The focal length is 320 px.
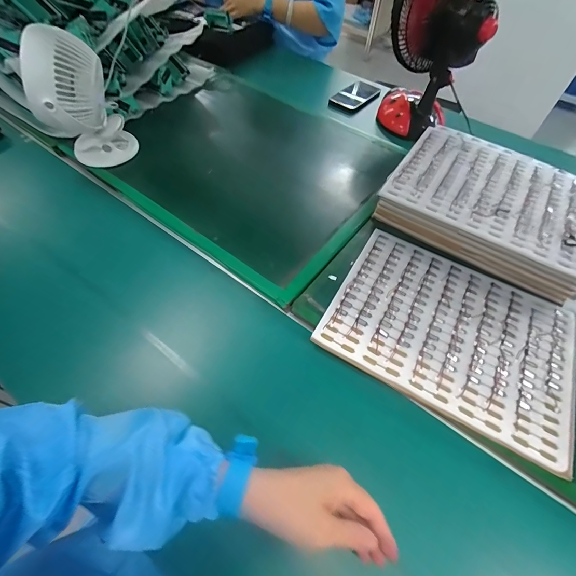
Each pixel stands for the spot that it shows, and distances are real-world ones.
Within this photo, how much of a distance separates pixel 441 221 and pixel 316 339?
0.256 m

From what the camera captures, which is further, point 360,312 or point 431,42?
point 431,42

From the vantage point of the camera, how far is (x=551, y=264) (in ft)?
1.388

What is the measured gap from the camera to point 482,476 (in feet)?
1.919

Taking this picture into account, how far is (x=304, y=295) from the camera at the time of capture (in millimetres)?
463

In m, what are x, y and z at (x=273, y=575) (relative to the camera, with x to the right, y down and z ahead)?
(-0.027, 0.540, 0.595)

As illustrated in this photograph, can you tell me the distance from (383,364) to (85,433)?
325mm

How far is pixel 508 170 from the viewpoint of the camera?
52.0 cm

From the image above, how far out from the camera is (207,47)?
2.712ft

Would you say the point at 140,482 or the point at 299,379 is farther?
the point at 299,379

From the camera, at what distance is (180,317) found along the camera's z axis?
148.6cm

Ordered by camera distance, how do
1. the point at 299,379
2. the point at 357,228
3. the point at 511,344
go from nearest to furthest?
the point at 511,344
the point at 357,228
the point at 299,379

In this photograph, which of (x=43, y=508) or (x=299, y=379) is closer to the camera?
(x=43, y=508)

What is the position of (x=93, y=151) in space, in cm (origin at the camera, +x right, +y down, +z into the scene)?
(-34.5, -24.2, 56.4)

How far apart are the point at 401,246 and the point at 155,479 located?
1.479ft

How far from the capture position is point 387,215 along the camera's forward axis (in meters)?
0.543

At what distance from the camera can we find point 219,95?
0.793 meters

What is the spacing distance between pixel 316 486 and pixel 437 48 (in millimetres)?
758

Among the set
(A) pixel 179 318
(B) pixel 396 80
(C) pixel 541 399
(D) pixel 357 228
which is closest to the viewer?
(C) pixel 541 399

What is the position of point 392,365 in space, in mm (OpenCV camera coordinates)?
(133, 99, 403)

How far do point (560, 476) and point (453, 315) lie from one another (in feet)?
0.679

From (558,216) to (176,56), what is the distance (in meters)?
0.791

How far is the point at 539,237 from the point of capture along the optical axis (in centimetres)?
43.9
